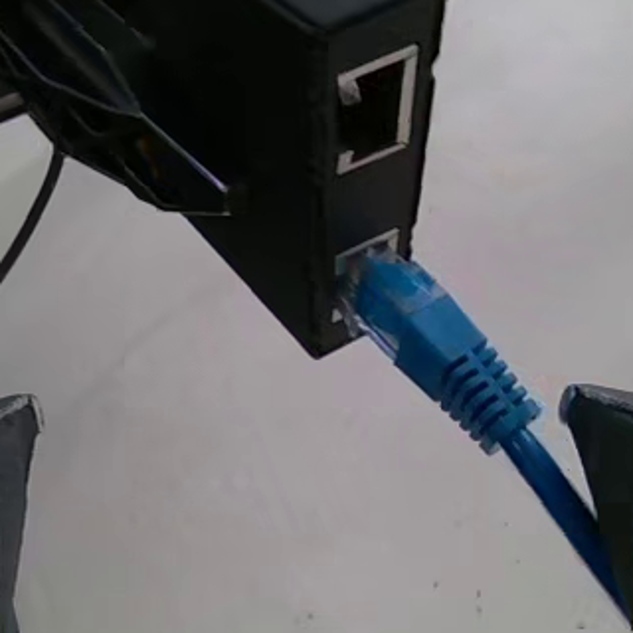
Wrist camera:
End to end, the plug boot located at (x=428, y=327) spans about 3.5 cm.
The depth at the small black box located at (x=291, y=80) is 9.8 cm.
The picture puts the plug boot located at (x=428, y=327) at a depth of 10.9 cm.
